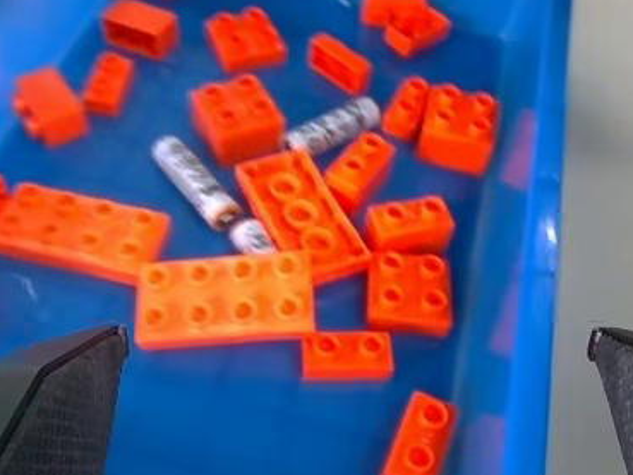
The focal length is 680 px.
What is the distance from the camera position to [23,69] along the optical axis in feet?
0.942

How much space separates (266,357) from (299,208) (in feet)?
0.199

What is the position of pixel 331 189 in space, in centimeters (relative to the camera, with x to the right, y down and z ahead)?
(0.6, -1.8, 26.9)

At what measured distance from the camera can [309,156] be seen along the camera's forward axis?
0.275m

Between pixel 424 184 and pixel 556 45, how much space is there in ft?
0.239

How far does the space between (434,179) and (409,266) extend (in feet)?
0.186

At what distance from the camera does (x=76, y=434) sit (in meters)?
0.078

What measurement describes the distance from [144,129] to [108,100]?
0.062 feet

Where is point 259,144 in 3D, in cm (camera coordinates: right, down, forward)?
(-2.4, -3.8, 28.4)

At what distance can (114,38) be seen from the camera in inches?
12.59

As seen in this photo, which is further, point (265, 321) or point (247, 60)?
point (247, 60)

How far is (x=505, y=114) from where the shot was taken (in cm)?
29.6

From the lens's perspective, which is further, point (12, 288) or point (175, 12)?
point (175, 12)

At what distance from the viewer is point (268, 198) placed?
10.39 inches

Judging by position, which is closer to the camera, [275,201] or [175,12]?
[275,201]

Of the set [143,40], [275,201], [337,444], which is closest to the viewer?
[337,444]

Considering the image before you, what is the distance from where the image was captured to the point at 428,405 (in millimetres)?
201

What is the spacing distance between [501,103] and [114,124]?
0.565 feet

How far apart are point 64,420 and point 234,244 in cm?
18.6

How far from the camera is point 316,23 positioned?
34.8 centimetres

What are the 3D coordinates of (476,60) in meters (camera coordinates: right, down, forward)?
(0.078, -0.086, 0.342)

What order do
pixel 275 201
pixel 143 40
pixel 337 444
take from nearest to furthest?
pixel 337 444 → pixel 275 201 → pixel 143 40

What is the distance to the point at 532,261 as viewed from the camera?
200 millimetres
